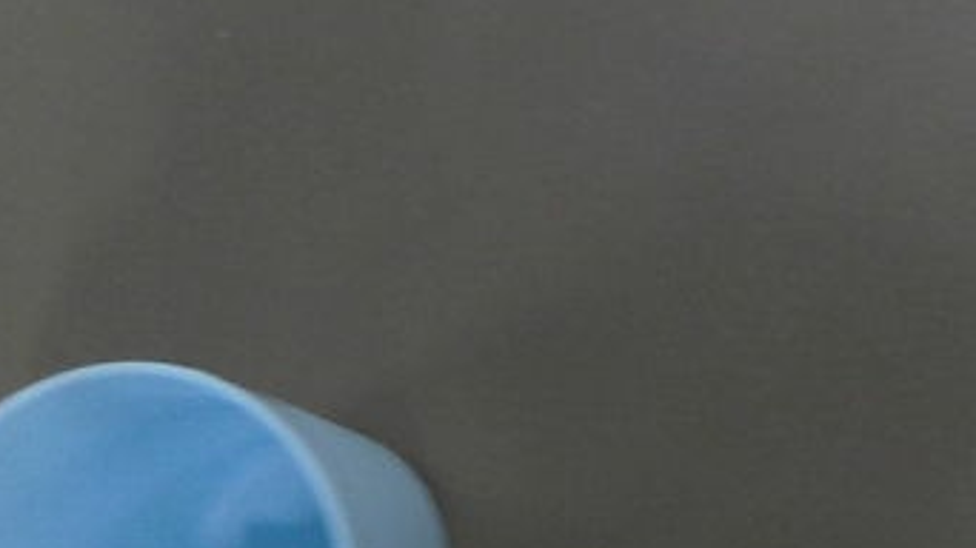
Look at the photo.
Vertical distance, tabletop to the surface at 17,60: 0.0 centimetres
